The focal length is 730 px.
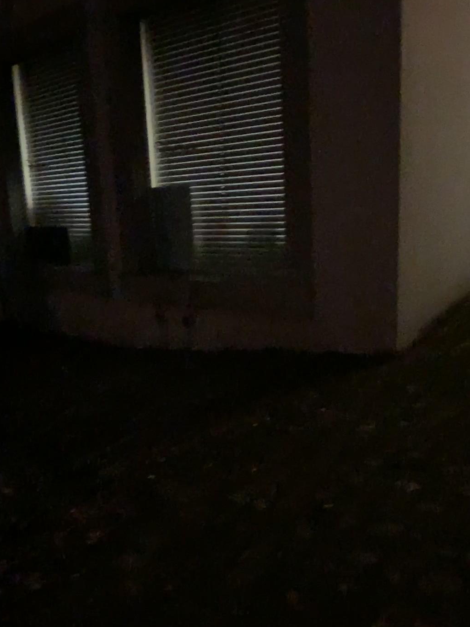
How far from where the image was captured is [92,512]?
2.56 meters

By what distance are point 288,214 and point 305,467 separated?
74.0 inches

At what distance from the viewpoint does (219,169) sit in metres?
4.84

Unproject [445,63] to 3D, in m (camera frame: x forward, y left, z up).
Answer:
(4.27, -1.21, 1.43)

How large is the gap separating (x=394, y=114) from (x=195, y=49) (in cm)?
171

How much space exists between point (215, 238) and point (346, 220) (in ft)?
4.28

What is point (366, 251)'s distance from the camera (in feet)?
12.5

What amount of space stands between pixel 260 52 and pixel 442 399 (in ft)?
7.87

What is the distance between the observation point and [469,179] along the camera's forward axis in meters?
4.76

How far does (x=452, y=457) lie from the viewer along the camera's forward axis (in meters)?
2.62

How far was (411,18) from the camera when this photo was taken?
3.77 metres

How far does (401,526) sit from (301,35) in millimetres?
2691

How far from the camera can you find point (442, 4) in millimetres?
4135

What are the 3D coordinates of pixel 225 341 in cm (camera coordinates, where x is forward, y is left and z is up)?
(452, 6, -17)

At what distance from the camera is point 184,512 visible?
2477mm

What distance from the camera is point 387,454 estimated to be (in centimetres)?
271

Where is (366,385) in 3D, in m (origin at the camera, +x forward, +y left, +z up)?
(3.44, -0.62, -0.34)
